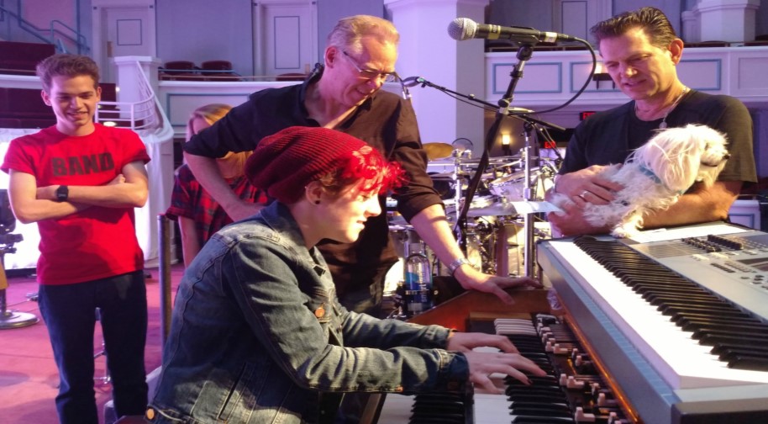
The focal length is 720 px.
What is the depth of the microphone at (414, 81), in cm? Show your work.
Opposite edges: (402, 84), (424, 79)
True size across the line of sight ≈ 12.0 cm
Size in pixels = √((424 − 402)² + (84 − 79)²) = 23 px
Depth = focal length × true size ÷ size in pixels = 720 × 12.0 ÷ 23 = 375.7 cm
